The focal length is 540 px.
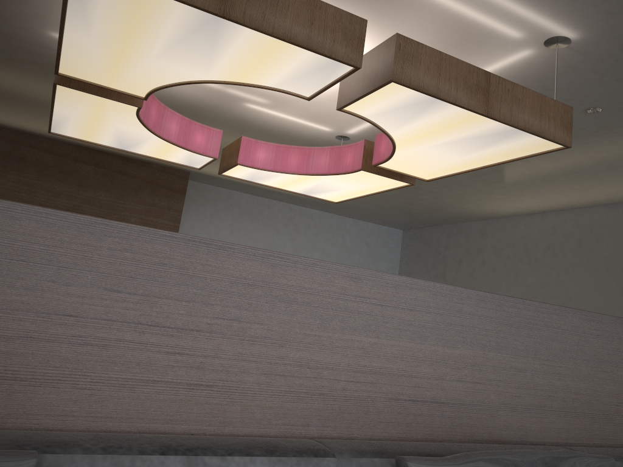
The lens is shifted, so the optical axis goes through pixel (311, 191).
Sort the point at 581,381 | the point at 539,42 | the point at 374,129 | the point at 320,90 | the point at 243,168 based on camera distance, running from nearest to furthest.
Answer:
1. the point at 581,381
2. the point at 320,90
3. the point at 539,42
4. the point at 243,168
5. the point at 374,129

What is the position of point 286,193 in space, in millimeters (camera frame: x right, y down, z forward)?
(-348, 26, 7590)

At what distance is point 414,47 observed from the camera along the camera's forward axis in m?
2.37

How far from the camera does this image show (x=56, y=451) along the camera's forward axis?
85cm

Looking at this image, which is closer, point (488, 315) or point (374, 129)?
point (488, 315)

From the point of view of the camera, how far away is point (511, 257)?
6980mm

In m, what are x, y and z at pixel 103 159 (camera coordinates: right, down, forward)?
(-2.58, -0.39, 6.67)

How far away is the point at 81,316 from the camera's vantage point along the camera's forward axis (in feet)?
3.31

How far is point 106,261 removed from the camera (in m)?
1.04

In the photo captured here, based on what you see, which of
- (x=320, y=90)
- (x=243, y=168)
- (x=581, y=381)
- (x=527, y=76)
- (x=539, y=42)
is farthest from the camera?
(x=243, y=168)

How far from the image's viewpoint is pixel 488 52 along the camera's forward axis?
3.14m

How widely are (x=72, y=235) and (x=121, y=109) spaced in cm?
233

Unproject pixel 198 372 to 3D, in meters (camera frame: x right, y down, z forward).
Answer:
(-0.23, 0.37, 1.09)

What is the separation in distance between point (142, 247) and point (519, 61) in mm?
2779

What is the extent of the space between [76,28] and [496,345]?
2009mm

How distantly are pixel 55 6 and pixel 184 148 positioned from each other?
1.18m

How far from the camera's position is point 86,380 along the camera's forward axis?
1.00 metres

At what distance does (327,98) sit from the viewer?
4122 millimetres

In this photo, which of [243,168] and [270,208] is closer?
[243,168]

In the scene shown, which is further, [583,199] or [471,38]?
[583,199]

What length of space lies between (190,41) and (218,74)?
0.99 ft

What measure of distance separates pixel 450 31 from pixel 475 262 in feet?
16.9

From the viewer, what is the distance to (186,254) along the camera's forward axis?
43.8 inches
